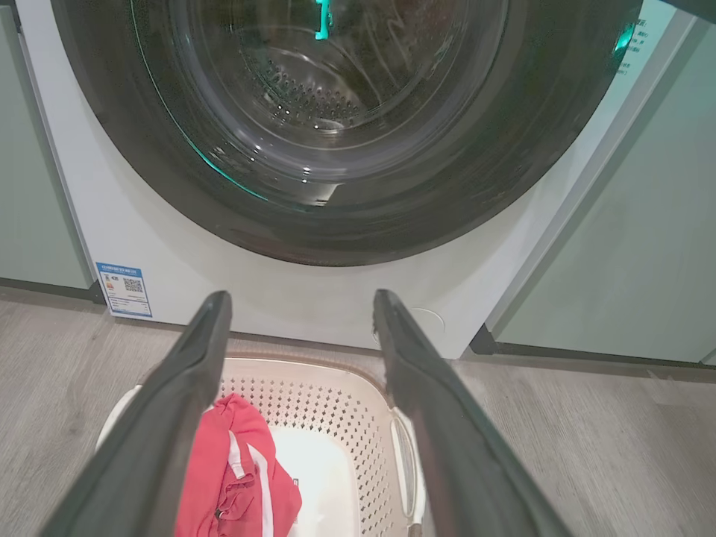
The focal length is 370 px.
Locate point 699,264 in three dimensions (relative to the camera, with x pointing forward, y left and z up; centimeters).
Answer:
(54.6, -47.3, 0.6)

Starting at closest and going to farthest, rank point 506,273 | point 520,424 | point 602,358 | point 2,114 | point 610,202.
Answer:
point 2,114 < point 610,202 < point 506,273 < point 520,424 < point 602,358

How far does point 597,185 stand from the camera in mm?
453

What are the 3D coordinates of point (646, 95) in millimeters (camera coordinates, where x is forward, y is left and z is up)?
(390, -293, 176)

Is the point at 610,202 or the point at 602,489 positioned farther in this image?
the point at 602,489

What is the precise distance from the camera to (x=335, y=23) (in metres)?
0.341

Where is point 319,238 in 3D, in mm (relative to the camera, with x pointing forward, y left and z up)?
(426, 45, 36)

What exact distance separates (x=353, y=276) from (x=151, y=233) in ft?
0.917

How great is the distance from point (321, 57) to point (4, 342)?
656mm

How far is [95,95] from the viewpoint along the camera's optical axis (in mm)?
313

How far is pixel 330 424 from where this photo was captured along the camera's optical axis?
511 millimetres

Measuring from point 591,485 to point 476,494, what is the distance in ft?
2.224

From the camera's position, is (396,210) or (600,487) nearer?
(396,210)

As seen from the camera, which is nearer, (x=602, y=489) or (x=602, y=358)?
(x=602, y=489)

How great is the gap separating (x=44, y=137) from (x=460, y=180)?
0.465 m

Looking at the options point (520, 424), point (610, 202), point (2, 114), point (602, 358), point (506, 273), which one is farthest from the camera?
point (602, 358)

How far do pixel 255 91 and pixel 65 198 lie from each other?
11.26 inches

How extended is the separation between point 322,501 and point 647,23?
604 mm

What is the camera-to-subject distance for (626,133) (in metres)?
0.415

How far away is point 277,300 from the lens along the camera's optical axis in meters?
0.554

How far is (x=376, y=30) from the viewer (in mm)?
345

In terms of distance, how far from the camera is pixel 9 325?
549mm

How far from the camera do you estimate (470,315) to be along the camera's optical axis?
58.4cm
